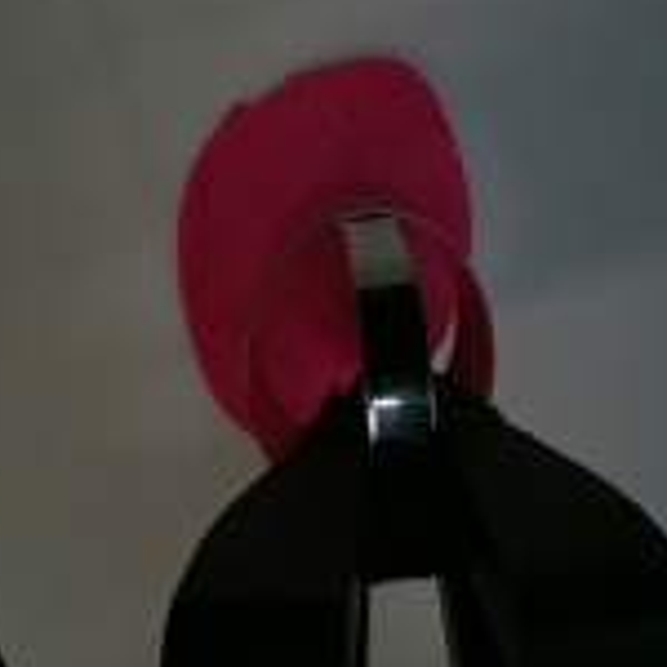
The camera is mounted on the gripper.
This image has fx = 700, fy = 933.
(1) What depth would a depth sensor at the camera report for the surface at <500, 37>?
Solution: 0.219 meters.
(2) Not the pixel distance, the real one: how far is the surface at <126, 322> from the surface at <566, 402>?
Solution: 0.155 meters.
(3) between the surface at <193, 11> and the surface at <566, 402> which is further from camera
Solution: The surface at <566, 402>.
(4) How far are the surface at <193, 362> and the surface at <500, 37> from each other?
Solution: 0.126 meters.
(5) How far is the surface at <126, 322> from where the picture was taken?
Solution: 0.224 meters.
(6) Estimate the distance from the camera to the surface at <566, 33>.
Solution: 0.221 meters.
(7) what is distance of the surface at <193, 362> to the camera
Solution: 0.230 meters.
